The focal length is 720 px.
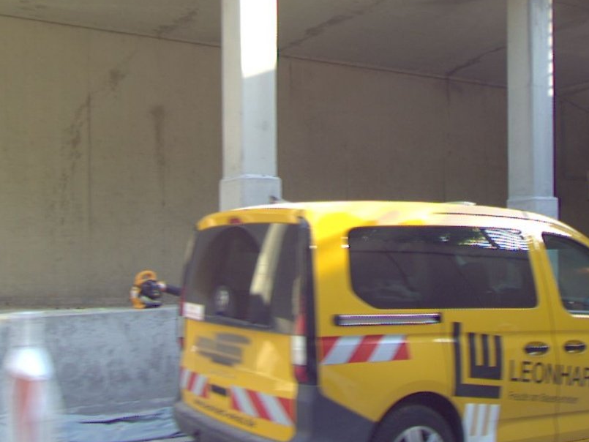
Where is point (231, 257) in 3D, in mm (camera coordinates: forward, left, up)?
(4143, 368, -202)

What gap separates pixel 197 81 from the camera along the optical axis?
11960 millimetres

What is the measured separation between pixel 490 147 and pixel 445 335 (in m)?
12.2

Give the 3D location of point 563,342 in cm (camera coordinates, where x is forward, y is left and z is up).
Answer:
(465, -169, -74)

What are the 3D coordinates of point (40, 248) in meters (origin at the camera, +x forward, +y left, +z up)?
(10.46, 3.77, -0.39)

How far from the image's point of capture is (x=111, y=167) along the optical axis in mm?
11108

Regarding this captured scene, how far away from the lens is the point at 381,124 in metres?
14.1

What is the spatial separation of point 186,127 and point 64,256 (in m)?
2.86

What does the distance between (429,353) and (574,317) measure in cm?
134

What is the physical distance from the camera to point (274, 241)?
3.94 meters

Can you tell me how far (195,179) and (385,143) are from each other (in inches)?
163

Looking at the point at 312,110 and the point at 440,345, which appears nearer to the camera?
the point at 440,345

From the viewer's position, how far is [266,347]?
396 cm

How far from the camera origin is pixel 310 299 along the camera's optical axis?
3.75m

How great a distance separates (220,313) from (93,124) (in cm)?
752

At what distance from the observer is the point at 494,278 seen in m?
4.45

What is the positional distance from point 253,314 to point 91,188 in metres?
7.59

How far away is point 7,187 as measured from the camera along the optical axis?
402 inches

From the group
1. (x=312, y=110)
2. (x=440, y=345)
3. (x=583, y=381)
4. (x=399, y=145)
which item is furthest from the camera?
(x=399, y=145)

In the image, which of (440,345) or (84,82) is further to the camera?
(84,82)

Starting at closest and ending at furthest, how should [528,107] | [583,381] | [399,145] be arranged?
1. [583,381]
2. [528,107]
3. [399,145]

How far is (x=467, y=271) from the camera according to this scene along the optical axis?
13.3ft
